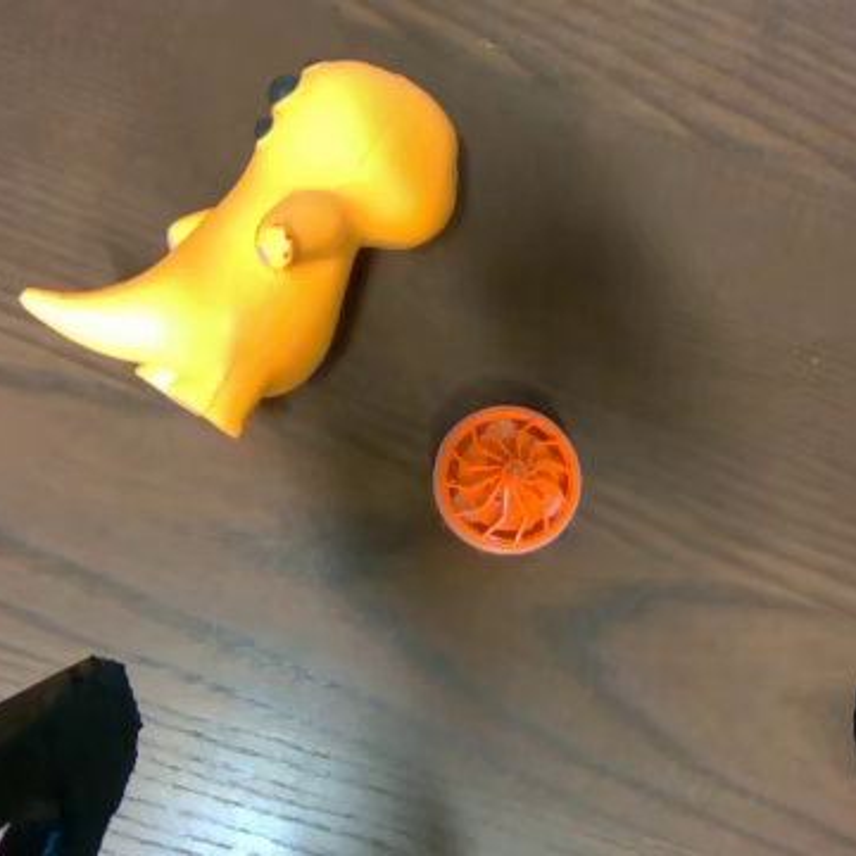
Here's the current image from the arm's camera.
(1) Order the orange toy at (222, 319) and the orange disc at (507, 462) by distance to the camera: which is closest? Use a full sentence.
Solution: Between the orange toy at (222, 319) and the orange disc at (507, 462), the one that comes first in depth is the orange toy.
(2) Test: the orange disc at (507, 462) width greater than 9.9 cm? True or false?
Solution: False
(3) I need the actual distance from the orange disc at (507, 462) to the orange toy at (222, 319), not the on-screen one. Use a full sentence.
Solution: The distance from the orange disc at (507, 462) to the orange toy at (222, 319) is 103 mm.
